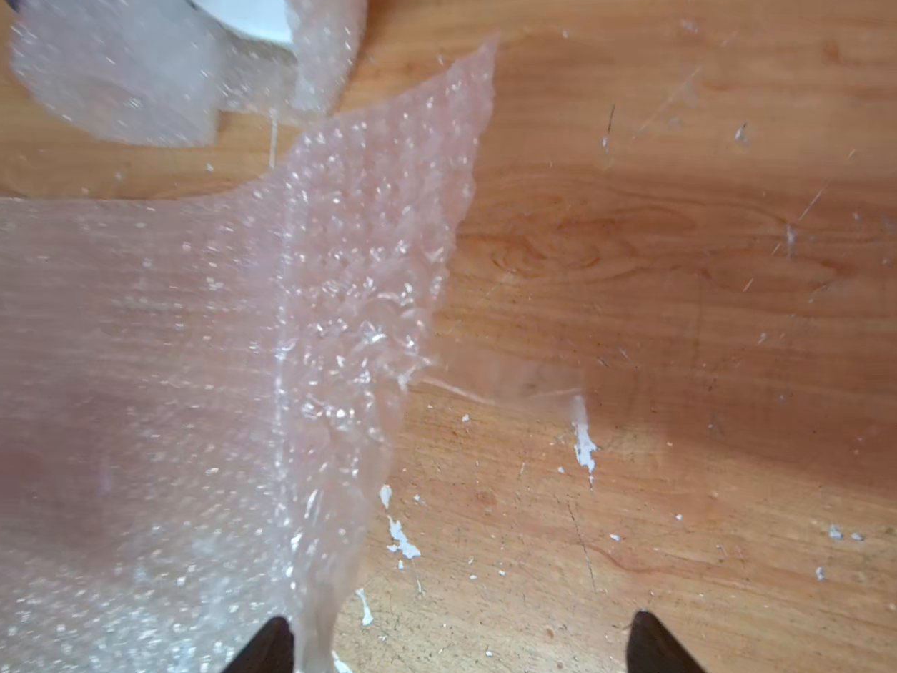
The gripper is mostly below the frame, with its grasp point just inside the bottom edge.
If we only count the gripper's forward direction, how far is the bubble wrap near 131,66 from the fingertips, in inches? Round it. 8
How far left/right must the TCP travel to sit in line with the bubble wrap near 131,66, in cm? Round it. left: 15
